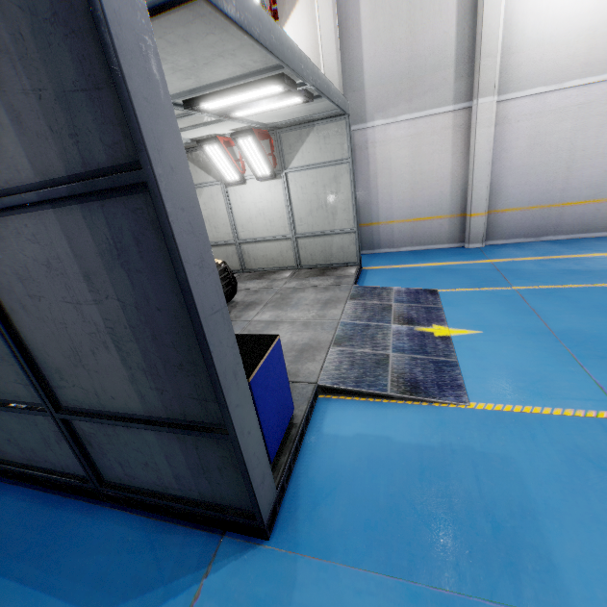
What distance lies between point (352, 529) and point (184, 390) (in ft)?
6.58

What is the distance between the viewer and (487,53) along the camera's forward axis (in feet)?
26.2

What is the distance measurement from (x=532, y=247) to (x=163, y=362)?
1058cm

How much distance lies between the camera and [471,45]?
8179 mm

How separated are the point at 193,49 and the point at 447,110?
333 inches

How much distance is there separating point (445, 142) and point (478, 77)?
1619mm

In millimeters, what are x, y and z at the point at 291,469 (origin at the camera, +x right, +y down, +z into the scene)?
(-130, 1856, 3424)

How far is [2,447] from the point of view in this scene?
372 cm

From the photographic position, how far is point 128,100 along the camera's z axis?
148cm

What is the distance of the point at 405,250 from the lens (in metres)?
10.8

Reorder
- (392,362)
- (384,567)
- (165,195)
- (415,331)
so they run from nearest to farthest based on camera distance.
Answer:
(165,195) → (384,567) → (392,362) → (415,331)

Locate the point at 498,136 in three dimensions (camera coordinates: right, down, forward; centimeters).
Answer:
(555, -476, 880)

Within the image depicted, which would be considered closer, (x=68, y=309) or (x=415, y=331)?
(x=68, y=309)

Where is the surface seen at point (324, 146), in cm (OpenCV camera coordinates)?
(57, -425, 836)

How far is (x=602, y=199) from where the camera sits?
28.7 feet

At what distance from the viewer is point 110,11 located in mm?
1387

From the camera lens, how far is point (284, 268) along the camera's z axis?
10.1 m

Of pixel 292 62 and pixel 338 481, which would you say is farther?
pixel 292 62

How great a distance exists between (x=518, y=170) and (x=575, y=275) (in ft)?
12.6

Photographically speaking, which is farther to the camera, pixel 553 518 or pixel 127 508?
pixel 127 508

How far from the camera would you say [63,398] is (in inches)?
113

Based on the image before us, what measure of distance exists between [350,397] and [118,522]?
302 cm

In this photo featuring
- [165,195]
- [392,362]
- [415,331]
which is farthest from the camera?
[415,331]
